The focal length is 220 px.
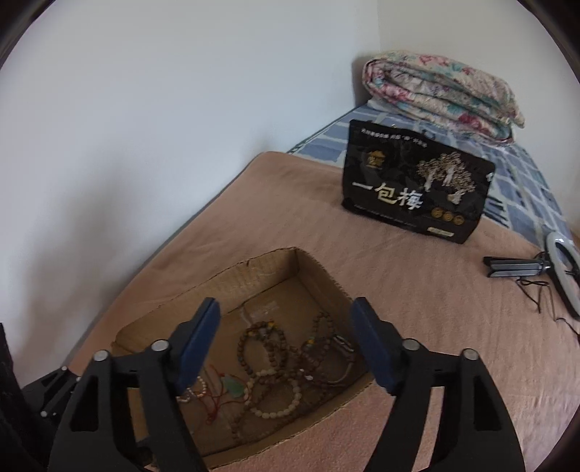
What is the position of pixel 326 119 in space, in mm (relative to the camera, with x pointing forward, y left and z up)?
(696, -142, 428)

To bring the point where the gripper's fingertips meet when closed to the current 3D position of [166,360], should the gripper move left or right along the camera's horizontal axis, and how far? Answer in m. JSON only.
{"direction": "left", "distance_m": 0.045}

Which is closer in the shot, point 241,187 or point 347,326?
point 347,326

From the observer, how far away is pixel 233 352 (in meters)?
0.23

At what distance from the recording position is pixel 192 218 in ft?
1.36

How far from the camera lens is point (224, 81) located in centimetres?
33.6

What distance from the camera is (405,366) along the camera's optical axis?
6.3cm

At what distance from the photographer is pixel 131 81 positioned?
0.20 metres

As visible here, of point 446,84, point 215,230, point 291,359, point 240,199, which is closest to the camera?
point 291,359

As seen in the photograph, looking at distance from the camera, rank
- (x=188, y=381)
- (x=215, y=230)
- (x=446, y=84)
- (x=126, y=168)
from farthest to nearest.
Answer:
1. (x=446, y=84)
2. (x=215, y=230)
3. (x=126, y=168)
4. (x=188, y=381)

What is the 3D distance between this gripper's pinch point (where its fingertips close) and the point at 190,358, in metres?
0.07

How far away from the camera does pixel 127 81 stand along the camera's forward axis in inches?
7.65

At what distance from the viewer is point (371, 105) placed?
0.80 metres

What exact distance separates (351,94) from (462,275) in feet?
2.81

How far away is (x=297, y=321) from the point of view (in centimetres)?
24.9

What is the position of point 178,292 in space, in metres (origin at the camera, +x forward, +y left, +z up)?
(0.296, 0.158, -0.074)

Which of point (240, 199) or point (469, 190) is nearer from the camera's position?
point (469, 190)

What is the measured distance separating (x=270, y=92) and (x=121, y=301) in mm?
535

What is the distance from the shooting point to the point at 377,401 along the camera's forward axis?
17.8cm

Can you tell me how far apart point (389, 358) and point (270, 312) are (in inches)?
8.07

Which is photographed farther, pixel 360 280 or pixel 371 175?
pixel 371 175

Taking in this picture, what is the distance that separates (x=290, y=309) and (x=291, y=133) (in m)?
0.50

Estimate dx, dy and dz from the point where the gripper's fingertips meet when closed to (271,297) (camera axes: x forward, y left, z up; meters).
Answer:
(0.144, 0.019, -0.033)

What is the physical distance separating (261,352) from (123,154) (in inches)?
13.13

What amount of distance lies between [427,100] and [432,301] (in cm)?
84.3

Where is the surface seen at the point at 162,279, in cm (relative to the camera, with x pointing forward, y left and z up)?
(31.4, 19.7, -5.9)

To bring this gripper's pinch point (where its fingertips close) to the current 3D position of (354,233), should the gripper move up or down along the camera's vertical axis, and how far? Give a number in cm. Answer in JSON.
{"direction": "up", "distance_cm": 5.0}
